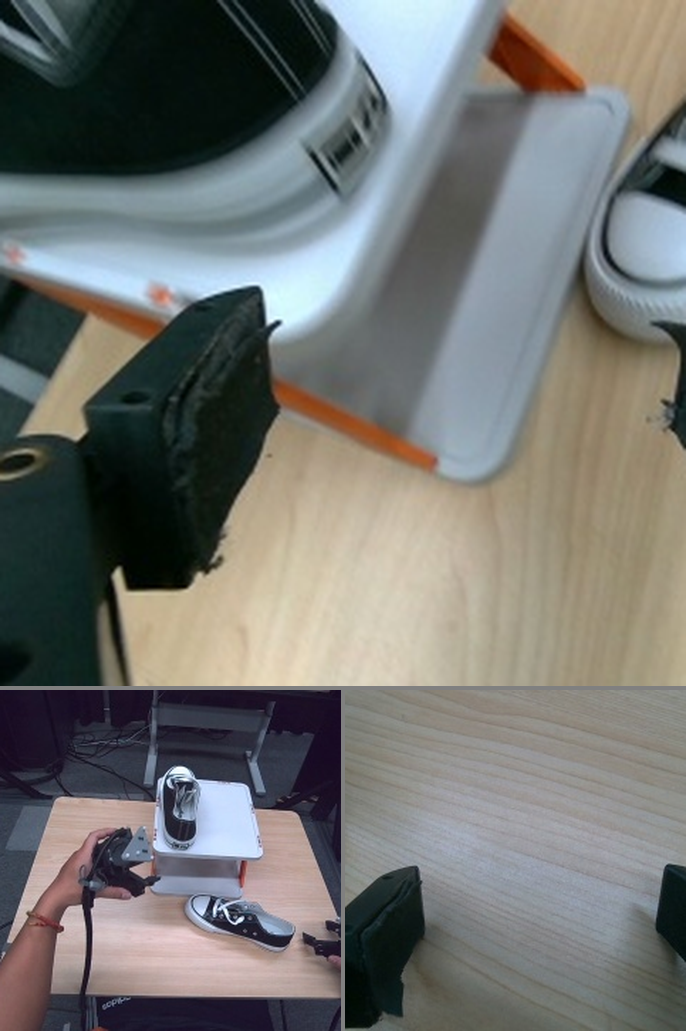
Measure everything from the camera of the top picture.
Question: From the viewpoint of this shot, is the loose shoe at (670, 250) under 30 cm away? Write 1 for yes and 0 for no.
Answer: 1

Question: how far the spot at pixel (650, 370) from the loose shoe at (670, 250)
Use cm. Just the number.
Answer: 6.0

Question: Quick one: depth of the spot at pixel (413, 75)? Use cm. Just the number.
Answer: 18.9

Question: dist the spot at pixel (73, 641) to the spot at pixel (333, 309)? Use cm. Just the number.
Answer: 11.9

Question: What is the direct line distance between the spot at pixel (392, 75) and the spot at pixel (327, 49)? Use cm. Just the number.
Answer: 3.6

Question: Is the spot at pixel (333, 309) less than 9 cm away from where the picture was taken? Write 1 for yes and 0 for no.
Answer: 0

